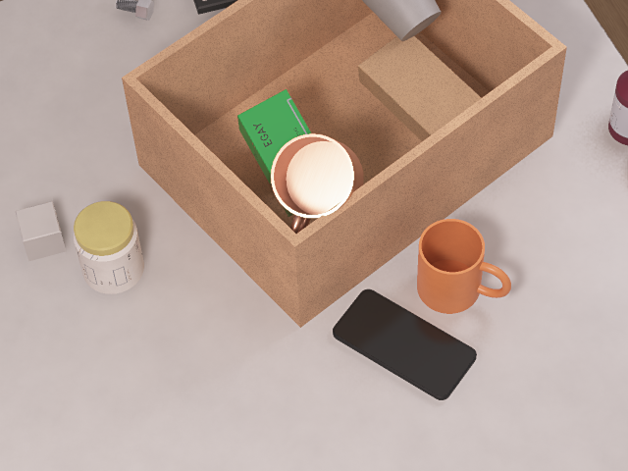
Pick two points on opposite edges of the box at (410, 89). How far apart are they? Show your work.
True span ≈ 8.4 cm
Edge pixels: (390, 111), (440, 59)
Span in pixels = √((440 - 390)² + (111 - 59)²) = 72 px
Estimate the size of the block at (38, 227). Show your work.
True span ≈ 5.9 cm
Edge pixels: (33, 206), (46, 255)
Span in pixels = √((46 - 33)² + (255 - 206)²) = 51 px
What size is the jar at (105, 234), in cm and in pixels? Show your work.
True span ≈ 10.9 cm
Edge pixels: (97, 202), (119, 291)
Span in pixels = √((119 - 97)² + (291 - 202)²) = 92 px
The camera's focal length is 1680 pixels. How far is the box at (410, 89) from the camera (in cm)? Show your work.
Distance from the camera = focal length × true span / span in pixels = 1680 × 8.4 / 72 = 196.0 cm
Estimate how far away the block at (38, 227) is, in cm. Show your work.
Distance from the camera = focal length × true span / span in pixels = 1680 × 5.9 / 51 = 194.4 cm
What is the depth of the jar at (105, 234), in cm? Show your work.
Distance from the camera = focal length × true span / span in pixels = 1680 × 10.9 / 92 = 199.0 cm
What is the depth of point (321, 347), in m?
1.883
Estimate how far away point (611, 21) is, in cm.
301.2
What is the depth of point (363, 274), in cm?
191.8
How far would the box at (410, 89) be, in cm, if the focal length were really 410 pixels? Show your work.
Distance from the camera = focal length × true span / span in pixels = 410 × 8.4 / 72 = 47.8 cm
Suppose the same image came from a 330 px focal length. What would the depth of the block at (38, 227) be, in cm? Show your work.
Distance from the camera = focal length × true span / span in pixels = 330 × 5.9 / 51 = 38.2 cm
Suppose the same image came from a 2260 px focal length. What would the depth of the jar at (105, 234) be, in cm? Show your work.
Distance from the camera = focal length × true span / span in pixels = 2260 × 10.9 / 92 = 267.8 cm
